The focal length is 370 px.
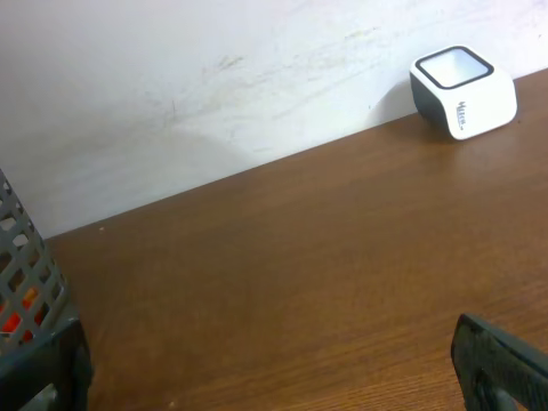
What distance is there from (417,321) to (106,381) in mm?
281

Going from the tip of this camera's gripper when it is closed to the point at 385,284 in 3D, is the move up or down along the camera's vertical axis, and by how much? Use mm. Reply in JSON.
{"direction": "down", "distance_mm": 36}

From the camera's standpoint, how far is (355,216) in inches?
16.67

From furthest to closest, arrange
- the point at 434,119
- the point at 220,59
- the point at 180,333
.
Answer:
the point at 220,59
the point at 434,119
the point at 180,333

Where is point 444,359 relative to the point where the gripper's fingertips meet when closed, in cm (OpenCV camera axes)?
(11.8, 7.1, 15.7)

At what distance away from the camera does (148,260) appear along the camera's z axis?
49.7 centimetres

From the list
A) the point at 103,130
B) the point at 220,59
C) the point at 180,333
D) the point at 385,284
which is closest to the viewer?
the point at 385,284

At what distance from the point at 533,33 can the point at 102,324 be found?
28.14 inches

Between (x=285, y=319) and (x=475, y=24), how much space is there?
511 mm

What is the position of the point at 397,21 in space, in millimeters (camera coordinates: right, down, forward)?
(180, -269, 537)

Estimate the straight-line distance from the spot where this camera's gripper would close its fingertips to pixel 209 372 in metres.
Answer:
0.24

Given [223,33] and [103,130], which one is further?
[103,130]

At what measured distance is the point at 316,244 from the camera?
40.5 centimetres

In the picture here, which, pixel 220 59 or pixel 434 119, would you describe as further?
pixel 220 59

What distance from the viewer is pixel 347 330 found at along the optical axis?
0.981 feet

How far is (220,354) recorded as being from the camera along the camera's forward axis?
1.054 ft

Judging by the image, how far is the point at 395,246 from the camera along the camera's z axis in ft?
1.19

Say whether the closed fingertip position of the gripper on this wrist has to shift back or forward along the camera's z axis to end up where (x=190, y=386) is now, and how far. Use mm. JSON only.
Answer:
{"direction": "forward", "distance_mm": 210}

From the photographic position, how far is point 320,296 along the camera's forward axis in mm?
340

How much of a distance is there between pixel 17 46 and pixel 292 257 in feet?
1.70

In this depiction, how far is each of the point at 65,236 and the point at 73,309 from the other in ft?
0.92

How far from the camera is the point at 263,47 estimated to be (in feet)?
1.81

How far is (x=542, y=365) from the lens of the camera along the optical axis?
6.8 centimetres

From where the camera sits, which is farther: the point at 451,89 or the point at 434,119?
the point at 434,119

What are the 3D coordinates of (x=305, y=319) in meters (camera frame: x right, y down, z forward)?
(0.027, 0.099, 0.323)

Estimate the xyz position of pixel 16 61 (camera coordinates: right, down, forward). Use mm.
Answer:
(-389, -218, 554)

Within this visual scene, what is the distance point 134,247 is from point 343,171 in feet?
1.06
